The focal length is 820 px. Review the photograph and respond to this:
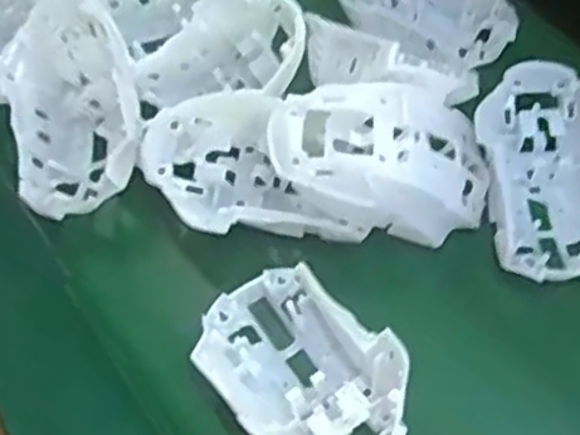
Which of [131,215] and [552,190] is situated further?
[131,215]

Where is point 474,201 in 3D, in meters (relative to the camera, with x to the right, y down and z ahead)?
(0.092, -0.008, 0.403)

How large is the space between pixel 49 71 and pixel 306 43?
0.132 meters

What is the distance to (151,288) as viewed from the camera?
42.5 cm

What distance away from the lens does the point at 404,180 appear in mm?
367

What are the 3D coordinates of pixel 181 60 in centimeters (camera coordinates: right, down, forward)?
(-5.6, -8.4, 46.7)

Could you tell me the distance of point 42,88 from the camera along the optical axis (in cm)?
45.5

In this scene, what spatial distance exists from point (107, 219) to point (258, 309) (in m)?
0.098

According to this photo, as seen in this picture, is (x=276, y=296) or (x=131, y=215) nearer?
(x=276, y=296)

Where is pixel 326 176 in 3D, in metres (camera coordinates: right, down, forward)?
(0.017, -0.018, 0.368)

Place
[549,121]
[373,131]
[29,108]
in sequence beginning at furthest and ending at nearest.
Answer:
[29,108] > [549,121] > [373,131]

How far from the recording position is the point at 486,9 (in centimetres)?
46.4

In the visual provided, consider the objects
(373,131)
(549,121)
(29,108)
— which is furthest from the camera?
(29,108)

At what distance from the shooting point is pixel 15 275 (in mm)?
422

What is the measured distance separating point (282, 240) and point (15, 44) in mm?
170

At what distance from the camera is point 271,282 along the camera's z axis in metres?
0.388

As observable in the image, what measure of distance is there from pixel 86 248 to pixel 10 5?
174mm

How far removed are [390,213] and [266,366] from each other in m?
0.090

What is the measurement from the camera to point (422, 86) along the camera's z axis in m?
0.386

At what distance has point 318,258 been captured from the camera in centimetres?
42.4

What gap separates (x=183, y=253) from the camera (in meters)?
0.443

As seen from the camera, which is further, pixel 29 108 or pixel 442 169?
pixel 29 108

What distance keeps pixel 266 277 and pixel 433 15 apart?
0.668 ft
